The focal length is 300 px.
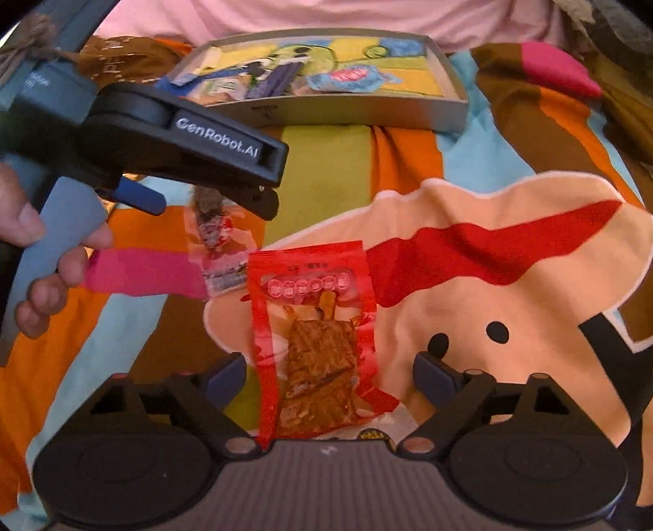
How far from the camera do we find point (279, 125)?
26.2cm

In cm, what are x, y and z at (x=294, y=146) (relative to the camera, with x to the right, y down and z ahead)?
(-2.7, -10.2, 24.8)

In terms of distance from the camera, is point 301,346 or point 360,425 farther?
point 301,346

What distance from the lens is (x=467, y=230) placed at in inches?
7.34

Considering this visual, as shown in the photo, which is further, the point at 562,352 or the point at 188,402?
the point at 562,352

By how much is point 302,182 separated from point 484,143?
168mm

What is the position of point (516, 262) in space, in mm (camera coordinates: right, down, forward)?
(117, -3, 161)

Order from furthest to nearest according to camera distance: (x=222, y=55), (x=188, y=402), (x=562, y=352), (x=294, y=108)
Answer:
(x=222, y=55)
(x=294, y=108)
(x=562, y=352)
(x=188, y=402)

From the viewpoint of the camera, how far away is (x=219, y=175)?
108 millimetres

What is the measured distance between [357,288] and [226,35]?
1.570 feet

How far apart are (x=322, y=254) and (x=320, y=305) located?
0.128 ft

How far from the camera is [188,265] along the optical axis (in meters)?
0.209

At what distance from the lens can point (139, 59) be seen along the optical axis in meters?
0.282

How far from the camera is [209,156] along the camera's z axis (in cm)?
9.4

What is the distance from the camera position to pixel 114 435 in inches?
1.86

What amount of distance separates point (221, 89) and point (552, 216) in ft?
1.006

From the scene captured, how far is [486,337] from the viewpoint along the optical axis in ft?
0.425

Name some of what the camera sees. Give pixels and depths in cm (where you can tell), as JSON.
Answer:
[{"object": "clear-wrapped snack", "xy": [212, 228]}, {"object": "tray", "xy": [348, 109], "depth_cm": 24.0}]
